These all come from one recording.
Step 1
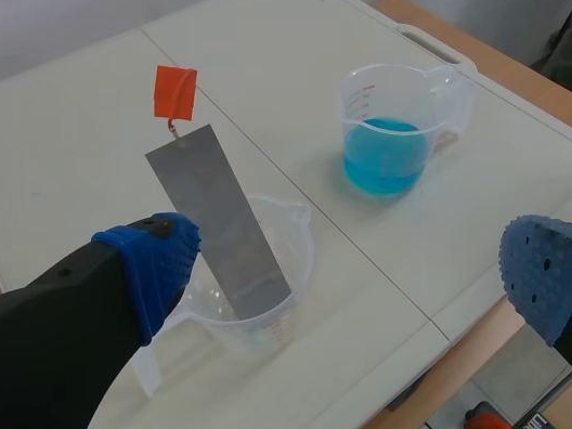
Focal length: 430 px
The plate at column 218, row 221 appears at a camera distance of 28 centimetres.
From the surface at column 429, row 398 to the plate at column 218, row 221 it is 35 centimetres.
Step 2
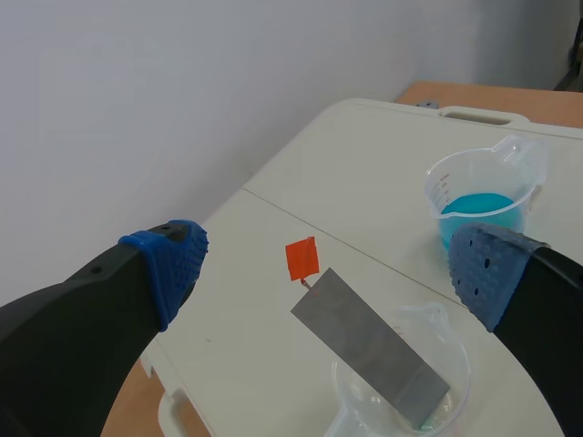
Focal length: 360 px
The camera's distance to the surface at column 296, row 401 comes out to 34 centimetres.
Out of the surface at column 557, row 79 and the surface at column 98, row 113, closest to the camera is the surface at column 98, row 113.
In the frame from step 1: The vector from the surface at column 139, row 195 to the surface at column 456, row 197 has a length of 29 centimetres.
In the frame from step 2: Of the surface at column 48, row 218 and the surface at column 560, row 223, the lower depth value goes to the surface at column 560, row 223.
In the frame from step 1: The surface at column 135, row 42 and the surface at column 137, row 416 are 45 centimetres apart.
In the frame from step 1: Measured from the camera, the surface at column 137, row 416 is 29 centimetres away.
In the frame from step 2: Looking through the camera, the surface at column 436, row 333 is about 26 centimetres away.
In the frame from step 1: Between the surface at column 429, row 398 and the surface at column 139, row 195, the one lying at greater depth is the surface at column 429, row 398.
